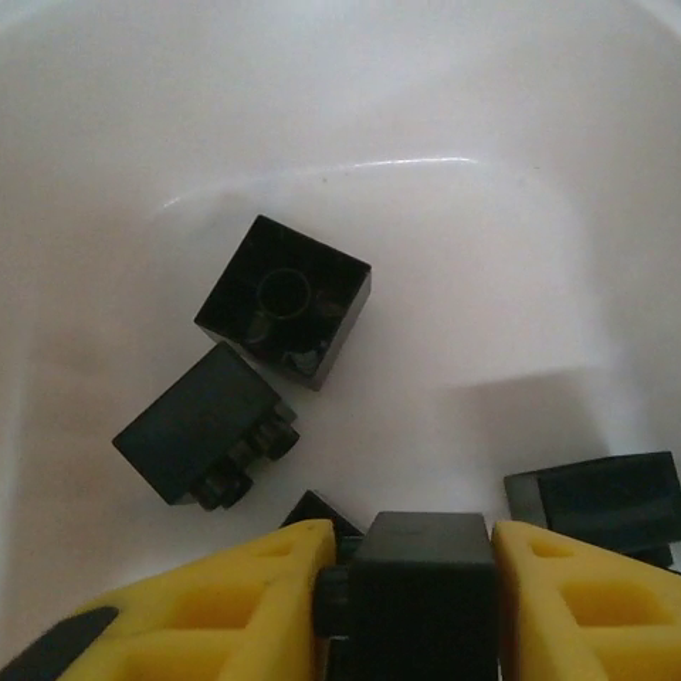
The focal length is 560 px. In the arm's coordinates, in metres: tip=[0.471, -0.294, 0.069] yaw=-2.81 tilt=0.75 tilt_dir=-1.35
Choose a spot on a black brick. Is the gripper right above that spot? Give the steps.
Black brick: at (419, 582)
Where the gripper would land: (410, 548)
Gap right in the picture ~ -0.001 m
Gap up in the picture ~ -0.002 m
Picture right, in the arm's axes = (cos(yaw), sin(yaw)) = (cos(-2.81), sin(-2.81)) = (-0.946, -0.326)
Picture up, in the arm's axes = (-sin(yaw), cos(yaw)) = (0.326, -0.946)
Move = gap right * picture right + gap up * picture up = -0.001 * (-0.946, -0.326) + (-0.002) * (0.326, -0.946) = (0.000, 0.002) m
New position = tip + move = (0.471, -0.294) + (0.000, 0.002) = (0.471, -0.292) m
Distance to move = sqrt(0.000**2 + 0.002**2) = 0.002 m
Lined up (within 0.02 m)? 0.002 < 0.02, so yes
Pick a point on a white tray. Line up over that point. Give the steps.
White tray: at (376, 85)
Where the gripper would land: (410, 548)
Gap right in the picture ~ -0.005 m
Gap up in the picture ~ 0.111 m
Picture right, in the arm's axes = (cos(yaw), sin(yaw)) = (cos(-2.81), sin(-2.81)) = (-0.946, -0.326)
Picture up, in the arm's axes = (-sin(yaw), cos(yaw)) = (0.326, -0.946)
Move = gap right * picture right + gap up * picture up = -0.005 * (-0.946, -0.326) + 0.111 * (0.326, -0.946) = (0.041, -0.103) m
New position = tip + move = (0.471, -0.294) + (0.041, -0.103) = (0.512, -0.397) m
Distance to move = sqrt(0.041**2 + (-0.103)**2) = 0.111 m
Lined up before moving (within 0.02 m)? 0.111 >= 0.02, so no
